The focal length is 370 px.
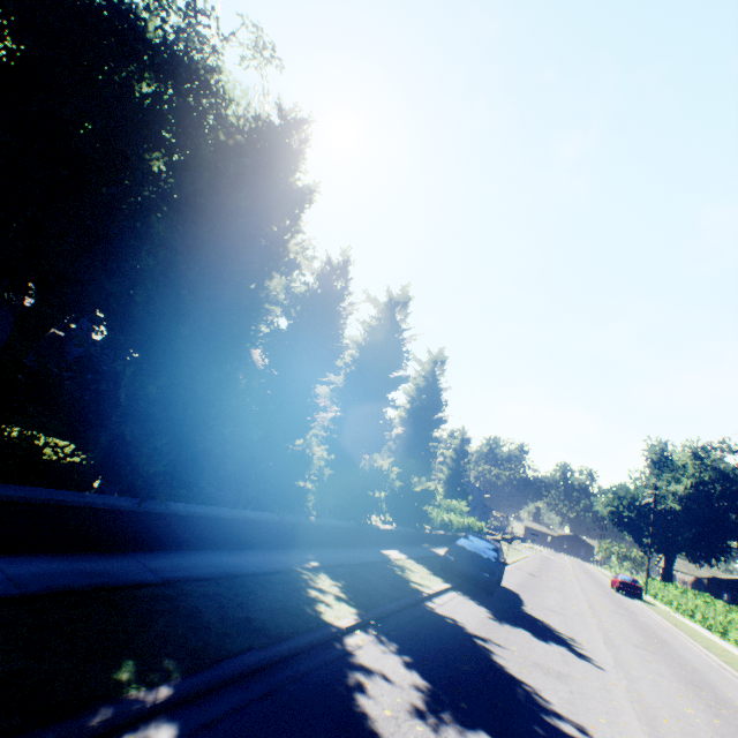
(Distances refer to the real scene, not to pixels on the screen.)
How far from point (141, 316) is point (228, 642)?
6.05m

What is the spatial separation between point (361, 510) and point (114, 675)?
11.7 meters

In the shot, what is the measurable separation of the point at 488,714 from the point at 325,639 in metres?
2.39

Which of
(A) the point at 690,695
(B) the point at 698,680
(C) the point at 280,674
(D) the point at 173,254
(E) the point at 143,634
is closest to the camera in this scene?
(E) the point at 143,634

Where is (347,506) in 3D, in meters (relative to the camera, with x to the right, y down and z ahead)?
(-0.85, 5.48, 14.66)

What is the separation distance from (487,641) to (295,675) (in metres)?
5.34

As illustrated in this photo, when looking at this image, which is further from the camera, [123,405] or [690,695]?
[690,695]

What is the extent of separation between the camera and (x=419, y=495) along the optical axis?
1914cm

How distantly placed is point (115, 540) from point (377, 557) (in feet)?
27.7

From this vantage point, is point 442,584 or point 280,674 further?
point 442,584

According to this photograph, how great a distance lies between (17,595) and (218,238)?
6746 millimetres

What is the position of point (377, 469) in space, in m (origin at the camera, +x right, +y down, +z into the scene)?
(0.33, 3.90, 14.27)

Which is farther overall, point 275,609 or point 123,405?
point 123,405

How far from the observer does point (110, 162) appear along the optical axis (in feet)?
33.9

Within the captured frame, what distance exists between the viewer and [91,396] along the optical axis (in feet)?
20.5

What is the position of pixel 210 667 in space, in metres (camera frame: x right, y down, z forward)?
(-1.65, 3.10, 3.84)

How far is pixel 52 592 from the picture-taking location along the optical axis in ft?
13.9

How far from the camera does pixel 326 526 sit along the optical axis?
1148cm

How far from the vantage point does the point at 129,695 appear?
10.2 ft

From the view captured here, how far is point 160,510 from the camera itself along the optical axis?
21.8 ft

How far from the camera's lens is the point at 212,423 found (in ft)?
24.1

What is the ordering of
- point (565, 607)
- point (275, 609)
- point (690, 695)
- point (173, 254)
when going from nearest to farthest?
point (275, 609) < point (173, 254) < point (690, 695) < point (565, 607)

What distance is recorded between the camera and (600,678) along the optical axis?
794cm
